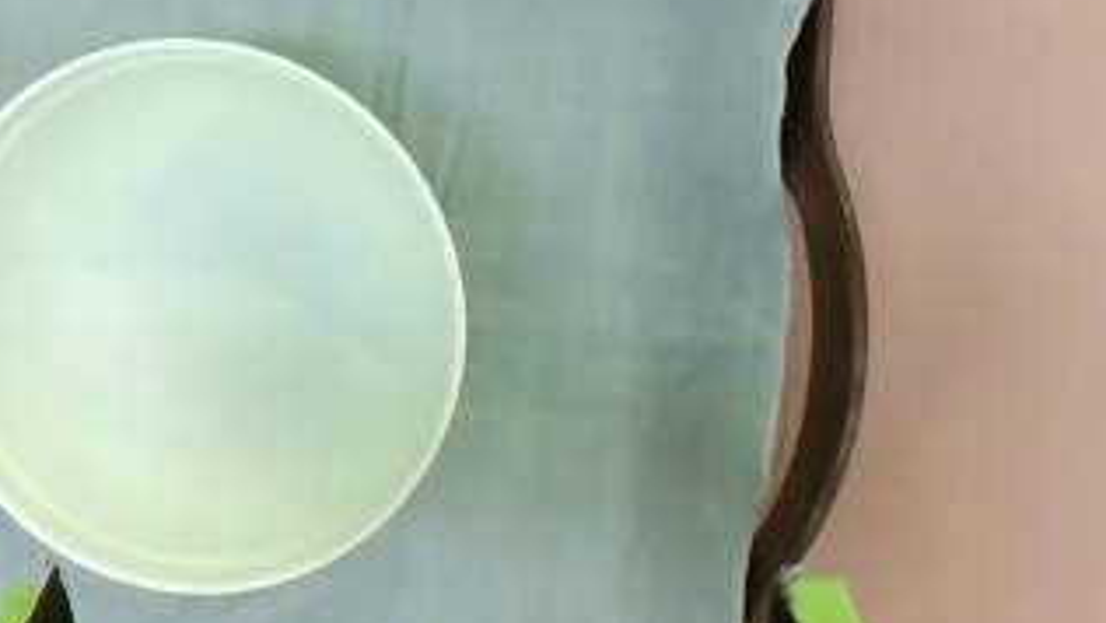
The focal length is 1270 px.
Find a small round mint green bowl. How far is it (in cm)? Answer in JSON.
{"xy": [197, 302], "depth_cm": 29.7}
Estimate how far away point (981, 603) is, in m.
0.304
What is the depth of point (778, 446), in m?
0.281
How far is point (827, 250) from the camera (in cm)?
26.7
